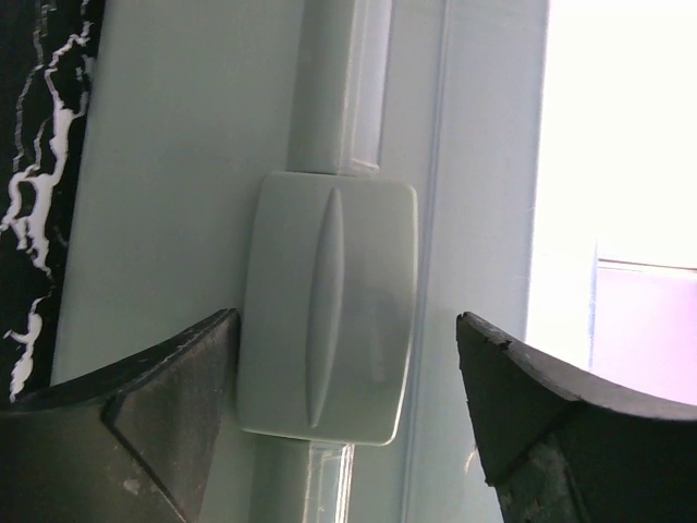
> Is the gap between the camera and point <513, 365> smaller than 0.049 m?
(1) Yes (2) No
2
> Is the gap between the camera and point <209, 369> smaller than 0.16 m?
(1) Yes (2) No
1
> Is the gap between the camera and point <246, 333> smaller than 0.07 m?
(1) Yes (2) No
2
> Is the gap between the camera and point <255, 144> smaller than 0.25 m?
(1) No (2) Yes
2
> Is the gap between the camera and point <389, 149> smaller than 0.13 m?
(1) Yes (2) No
2
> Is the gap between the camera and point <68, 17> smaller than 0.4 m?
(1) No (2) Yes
2
